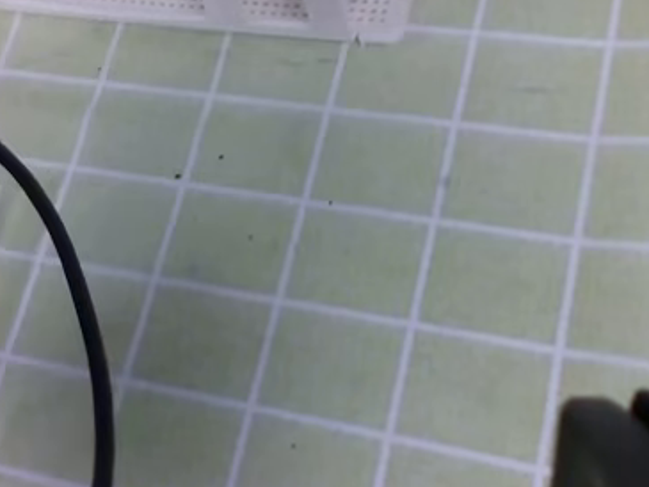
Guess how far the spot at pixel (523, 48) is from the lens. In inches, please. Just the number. 16.1
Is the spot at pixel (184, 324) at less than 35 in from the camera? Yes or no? yes
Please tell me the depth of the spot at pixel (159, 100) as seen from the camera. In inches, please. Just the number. 16.7
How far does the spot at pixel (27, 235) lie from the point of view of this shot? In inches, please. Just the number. 16.0
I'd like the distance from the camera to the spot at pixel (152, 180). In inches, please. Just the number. 16.1
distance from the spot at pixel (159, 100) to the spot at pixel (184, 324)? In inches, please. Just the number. 3.8
